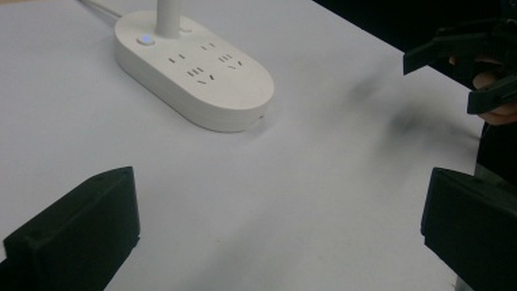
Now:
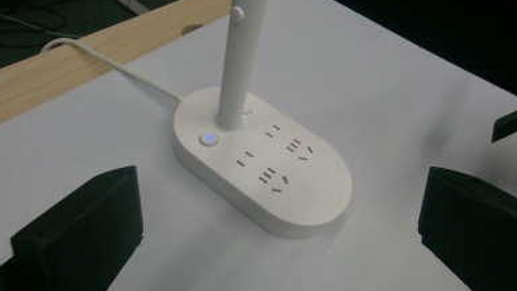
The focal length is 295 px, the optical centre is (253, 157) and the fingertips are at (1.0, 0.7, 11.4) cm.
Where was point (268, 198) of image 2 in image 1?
[193, 86]
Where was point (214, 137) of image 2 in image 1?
[150, 39]
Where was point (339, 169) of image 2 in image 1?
[264, 79]
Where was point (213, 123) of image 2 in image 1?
[152, 32]
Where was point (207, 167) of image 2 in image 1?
[140, 58]
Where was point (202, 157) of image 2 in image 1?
[136, 51]
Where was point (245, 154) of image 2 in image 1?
[177, 56]
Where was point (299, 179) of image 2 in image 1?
[225, 79]
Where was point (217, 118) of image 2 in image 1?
[156, 28]
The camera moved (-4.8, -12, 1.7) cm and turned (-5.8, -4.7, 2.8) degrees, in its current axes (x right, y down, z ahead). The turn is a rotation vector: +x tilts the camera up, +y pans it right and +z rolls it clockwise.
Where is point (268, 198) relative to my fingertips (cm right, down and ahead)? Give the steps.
Match in image 1: (193, 86)
Lens distortion: small
Without the rotation = (193, 86) rotated by (5.8, 4.7, -2.8) degrees = (212, 57)
Parallax in y = 57 - 198 = -141 px
Pixels from centre = 57 - 157 = -100 px
Depth = (focal length * move down - pixels from centre * move ahead) / parallax = (295 * (-12) - (-100) * 1.7) / (-141) = (-3540 - (-170)) / (-141) = -3370 / (-141) = 23.9 cm
Right of the camera = (x - centre x) * depth / focal length = (268 - 253) * 23.9 / 295 = 1.2 cm
Down from the camera = (y - centre y) * depth / focal length = (198 - 157) * 23.9 / 295 = 3.3 cm
Offset = (right, down, depth) - fingertips = (1.2, 3.3, 23.9) - (1.0, 0.7, 11.4) = (0.2, 2.6, 12.5) cm
Would closing now pinch that exact spot? no
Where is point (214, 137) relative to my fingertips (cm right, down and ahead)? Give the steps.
Match in image 1: (150, 39)
Lens distortion: small
Without the rotation = (150, 39) rotated by (5.8, 4.7, -2.8) degrees = (166, 11)
Parallax in y = 11 - 137 = -126 px
Pixels from centre = 11 - 157 = -146 px
Depth = (focal length * move down - pixels from centre * move ahead) / parallax = (295 * (-12) - (-146) * 1.7) / (-126) = (-3540 - (-248.2)) / (-126) = -3291.8 / (-126) = 26.1 cm
Right of the camera = (x - centre x) * depth / focal length = (214 - 253) * 26.1 / 295 = -3.5 cm
Down from the camera = (y - centre y) * depth / focal length = (137 - 157) * 26.1 / 295 = -1.8 cm
Offset = (right, down, depth) - fingertips = (-3.5, -1.8, 26.1) - (1.0, 0.7, 11.4) = (-4.5, -2.5, 14.7) cm
Would closing now pinch that exact spot? no
